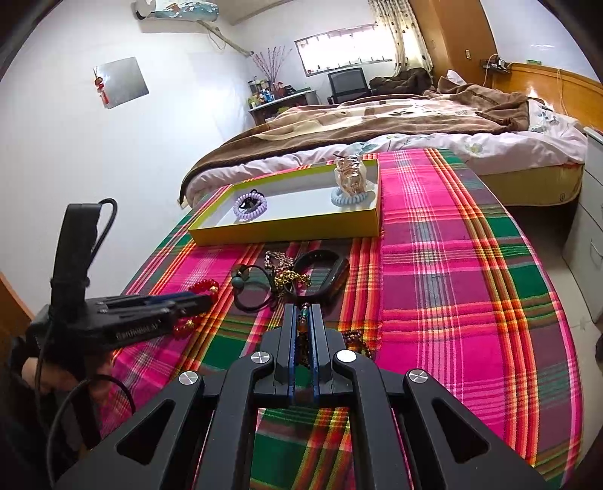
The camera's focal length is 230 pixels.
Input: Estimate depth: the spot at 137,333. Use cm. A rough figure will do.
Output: 12 centimeters
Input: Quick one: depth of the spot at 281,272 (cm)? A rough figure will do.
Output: 24 centimeters
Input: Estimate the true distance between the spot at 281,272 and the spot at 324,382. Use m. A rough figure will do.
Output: 0.17 meters
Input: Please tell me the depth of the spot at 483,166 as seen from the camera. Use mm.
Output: 516 millimeters
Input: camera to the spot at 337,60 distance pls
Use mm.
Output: 2083 millimeters
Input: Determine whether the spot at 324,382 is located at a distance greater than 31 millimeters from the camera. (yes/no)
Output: yes
